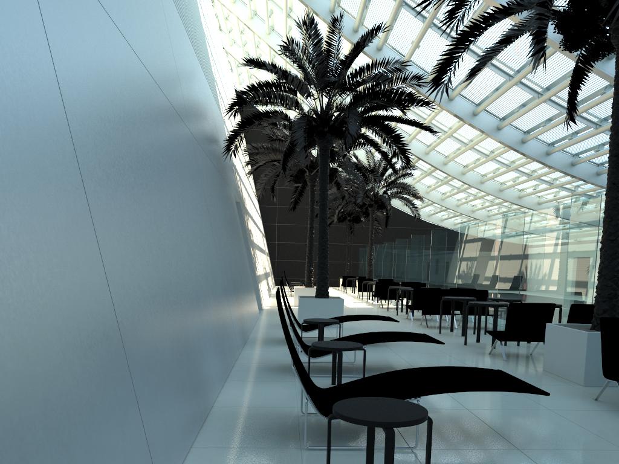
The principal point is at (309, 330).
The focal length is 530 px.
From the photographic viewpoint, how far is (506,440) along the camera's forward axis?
4171 mm

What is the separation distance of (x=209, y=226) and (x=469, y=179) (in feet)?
63.6

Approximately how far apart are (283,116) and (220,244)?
15.3ft

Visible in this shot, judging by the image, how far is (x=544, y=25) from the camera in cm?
522

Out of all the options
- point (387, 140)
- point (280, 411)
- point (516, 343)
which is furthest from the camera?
point (387, 140)

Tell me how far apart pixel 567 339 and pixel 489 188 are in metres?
19.2

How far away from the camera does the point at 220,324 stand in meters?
6.57

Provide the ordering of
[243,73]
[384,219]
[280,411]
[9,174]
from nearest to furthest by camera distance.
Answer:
[9,174], [280,411], [243,73], [384,219]

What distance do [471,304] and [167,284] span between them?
6.53 meters

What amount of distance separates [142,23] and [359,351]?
5269 millimetres

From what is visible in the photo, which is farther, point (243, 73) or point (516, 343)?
point (243, 73)

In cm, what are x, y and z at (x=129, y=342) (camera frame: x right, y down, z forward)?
(-100, 7, 294)

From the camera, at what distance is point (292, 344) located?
4.39 m

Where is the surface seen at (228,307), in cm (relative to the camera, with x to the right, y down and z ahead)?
(-119, -32, 769)

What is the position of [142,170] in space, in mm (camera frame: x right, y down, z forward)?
(-1298, -1243, 4092)

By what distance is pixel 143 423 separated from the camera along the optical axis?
2.90m

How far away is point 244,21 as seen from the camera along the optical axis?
74.4 ft

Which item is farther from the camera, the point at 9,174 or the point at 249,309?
the point at 249,309

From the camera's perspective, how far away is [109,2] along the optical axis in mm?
4144

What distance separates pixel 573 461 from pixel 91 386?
3.24m

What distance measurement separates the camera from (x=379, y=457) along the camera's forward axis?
373cm

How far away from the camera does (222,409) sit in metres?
4.90

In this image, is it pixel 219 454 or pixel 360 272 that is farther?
pixel 360 272
